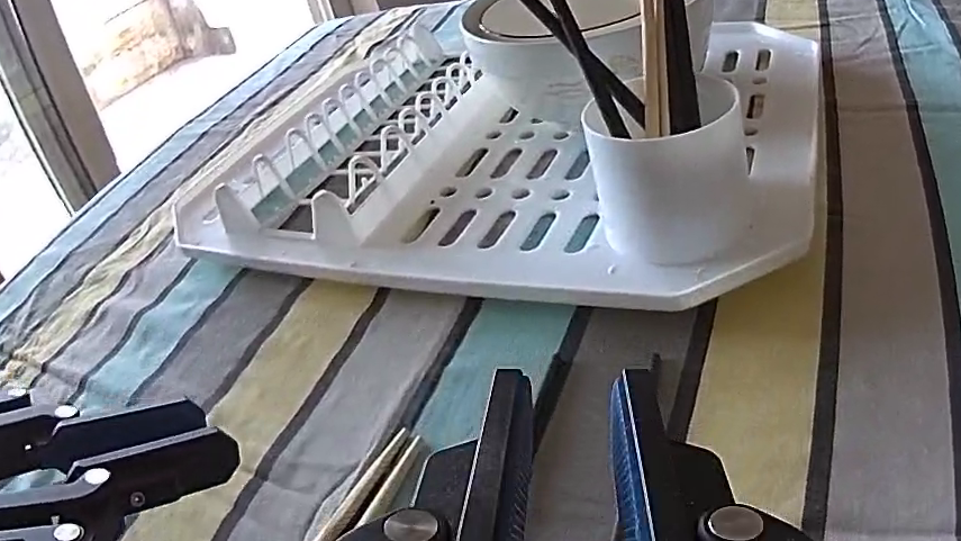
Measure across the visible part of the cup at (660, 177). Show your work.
Physical size ~ 6.3 cm
Edges: (596, 189), (746, 161)
Size in the image = sqrt((746 - 596)**2 + (189 - 161)**2) = 153 px
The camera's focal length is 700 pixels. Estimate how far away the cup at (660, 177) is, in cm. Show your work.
Depth = focal length * physical size / size in the image = 700 * 6.3 / 153 = 28.8 cm
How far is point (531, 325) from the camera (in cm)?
29.4
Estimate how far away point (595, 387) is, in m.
0.260
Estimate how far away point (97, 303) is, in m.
0.372
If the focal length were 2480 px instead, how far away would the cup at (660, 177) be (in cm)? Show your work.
Depth = focal length * physical size / size in the image = 2480 * 6.3 / 153 = 102.1 cm
